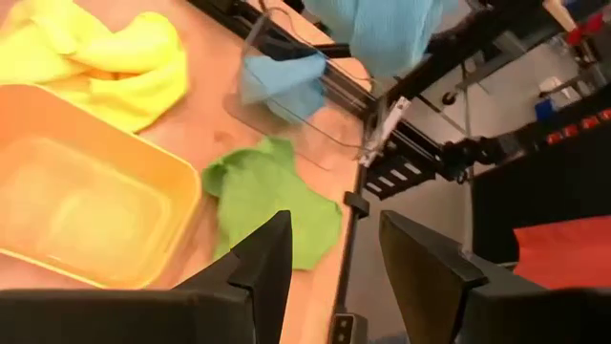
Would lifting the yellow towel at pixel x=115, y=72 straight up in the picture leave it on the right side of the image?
no
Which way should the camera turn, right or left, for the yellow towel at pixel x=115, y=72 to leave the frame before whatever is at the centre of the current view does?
right
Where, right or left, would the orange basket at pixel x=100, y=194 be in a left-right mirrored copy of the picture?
right
